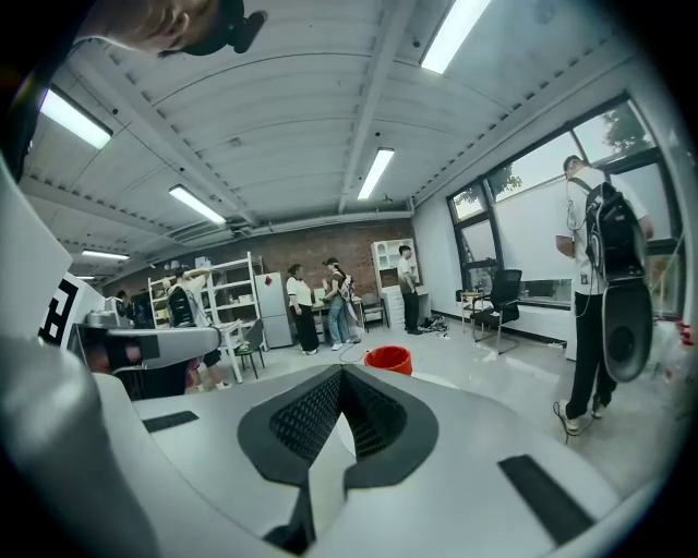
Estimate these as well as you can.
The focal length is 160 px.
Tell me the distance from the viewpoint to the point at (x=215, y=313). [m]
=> 2.630 meters
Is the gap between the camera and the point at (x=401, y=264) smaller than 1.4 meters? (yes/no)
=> No
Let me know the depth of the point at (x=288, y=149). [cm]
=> 160.7 centimeters
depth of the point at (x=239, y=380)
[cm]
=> 170.8 centimeters
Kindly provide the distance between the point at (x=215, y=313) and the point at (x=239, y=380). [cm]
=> 159.7 centimeters
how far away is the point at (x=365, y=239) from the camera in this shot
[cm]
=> 371.3 centimeters
